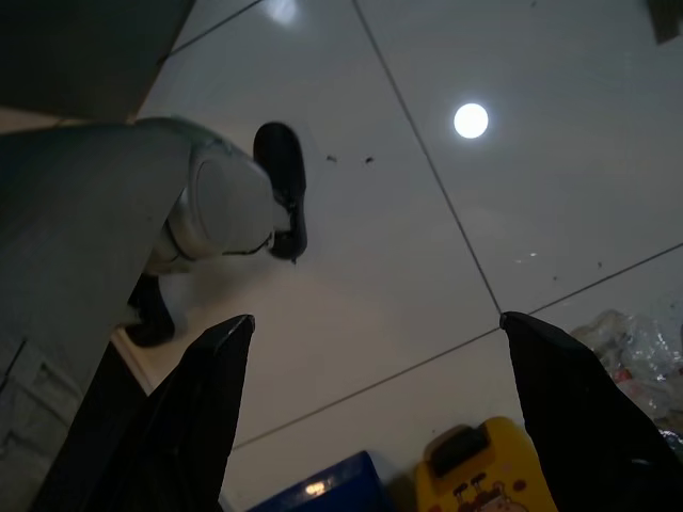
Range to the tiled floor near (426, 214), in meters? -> Its depth is about 0.639 m.
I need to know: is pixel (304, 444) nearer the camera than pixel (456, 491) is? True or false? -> False.
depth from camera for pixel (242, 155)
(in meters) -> Roughly 0.323 m from the viewpoint.
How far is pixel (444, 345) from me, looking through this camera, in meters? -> 0.675 m from the camera.
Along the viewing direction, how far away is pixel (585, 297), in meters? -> Depth: 0.654 m.
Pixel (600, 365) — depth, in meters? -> Close to 0.082 m.
